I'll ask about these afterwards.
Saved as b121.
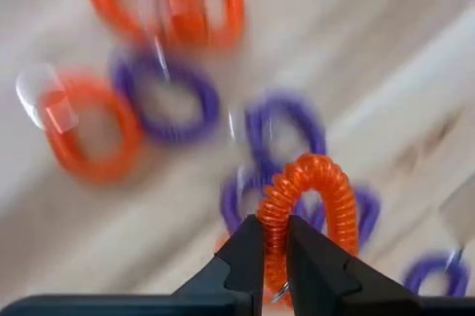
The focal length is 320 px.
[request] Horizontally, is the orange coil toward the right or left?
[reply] Left
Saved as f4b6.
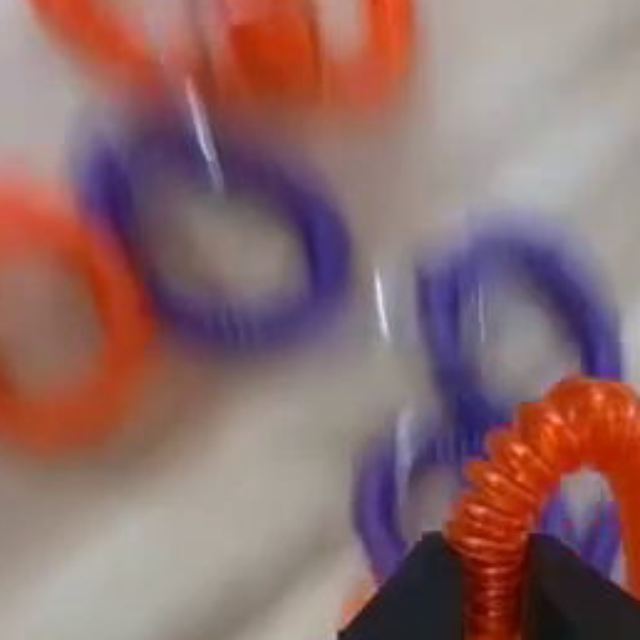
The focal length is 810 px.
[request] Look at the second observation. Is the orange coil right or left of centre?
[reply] Left
